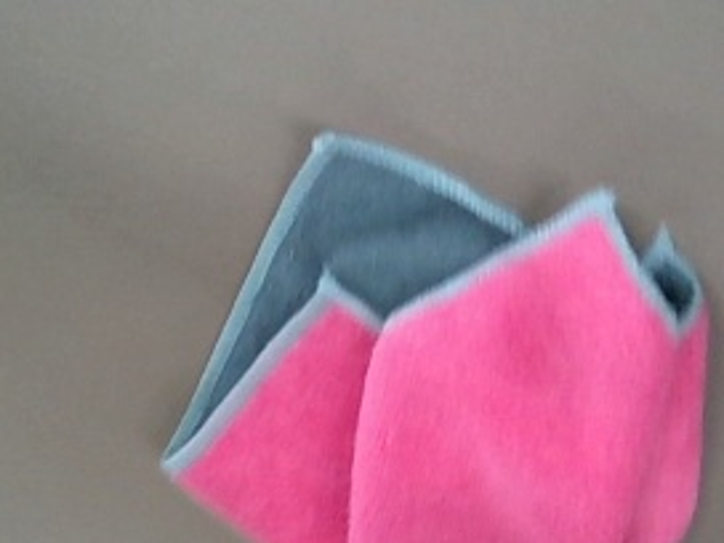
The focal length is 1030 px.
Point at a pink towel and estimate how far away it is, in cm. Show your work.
Position in the image: (445, 416)
Edge pixels: (217, 350), (699, 452)
Size in the image = √((699 − 217)² + (452 − 350)²) = 493 px
True size ≈ 16.5 cm
Depth = focal length × true size ÷ size in the image = 1030 × 16.5 ÷ 493 = 34.5 cm
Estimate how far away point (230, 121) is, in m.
0.340
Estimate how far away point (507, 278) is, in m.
0.317
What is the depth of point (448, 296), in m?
0.321
